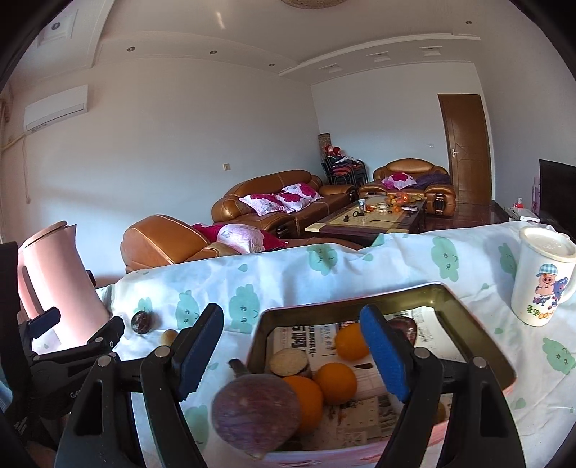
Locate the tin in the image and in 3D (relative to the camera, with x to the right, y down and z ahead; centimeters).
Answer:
[468, 317], at (16.1, 6.3, 14.5)

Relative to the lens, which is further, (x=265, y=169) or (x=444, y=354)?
(x=265, y=169)

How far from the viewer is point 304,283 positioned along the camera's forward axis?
277 millimetres

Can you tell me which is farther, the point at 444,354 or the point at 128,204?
the point at 128,204

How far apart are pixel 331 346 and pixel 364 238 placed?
133.3 cm

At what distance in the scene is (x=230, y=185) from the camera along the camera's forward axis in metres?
2.809

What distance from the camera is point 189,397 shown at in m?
0.168

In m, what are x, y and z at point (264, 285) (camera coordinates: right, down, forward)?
(-0.035, 0.049, 0.286)

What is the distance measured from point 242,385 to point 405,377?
7.7 centimetres

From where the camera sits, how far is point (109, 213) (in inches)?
64.88

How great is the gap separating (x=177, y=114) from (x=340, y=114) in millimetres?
3252

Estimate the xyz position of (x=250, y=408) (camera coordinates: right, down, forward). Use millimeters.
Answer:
(-19, 74, 81)

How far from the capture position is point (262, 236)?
58.04 inches

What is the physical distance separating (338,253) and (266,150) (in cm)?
336.7

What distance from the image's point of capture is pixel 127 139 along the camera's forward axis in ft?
5.454

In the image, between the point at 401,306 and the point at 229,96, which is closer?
the point at 401,306

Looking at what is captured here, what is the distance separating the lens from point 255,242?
4.520 feet

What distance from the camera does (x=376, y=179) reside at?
3.642 meters
